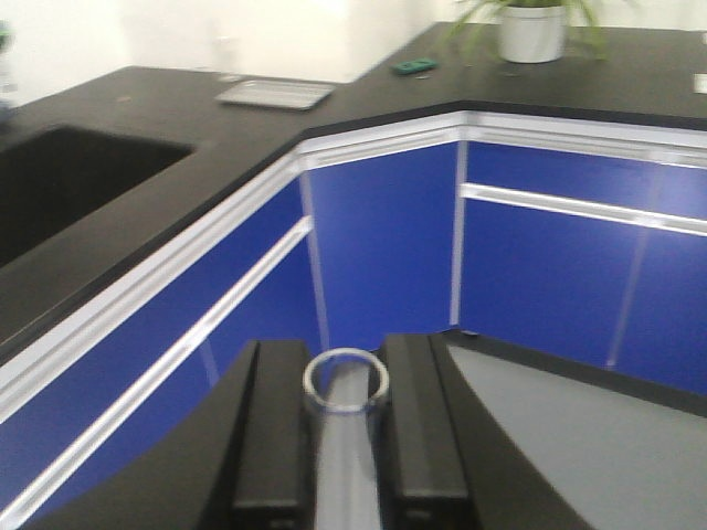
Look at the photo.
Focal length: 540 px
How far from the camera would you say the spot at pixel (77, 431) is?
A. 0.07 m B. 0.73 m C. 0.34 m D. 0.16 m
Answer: B
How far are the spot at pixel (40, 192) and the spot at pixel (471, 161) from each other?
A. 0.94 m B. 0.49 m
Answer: A
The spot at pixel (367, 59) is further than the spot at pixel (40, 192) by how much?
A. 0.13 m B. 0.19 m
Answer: B
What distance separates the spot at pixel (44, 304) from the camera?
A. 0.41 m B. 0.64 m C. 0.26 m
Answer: B
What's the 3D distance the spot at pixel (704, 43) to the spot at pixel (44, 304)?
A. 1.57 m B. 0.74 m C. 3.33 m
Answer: A
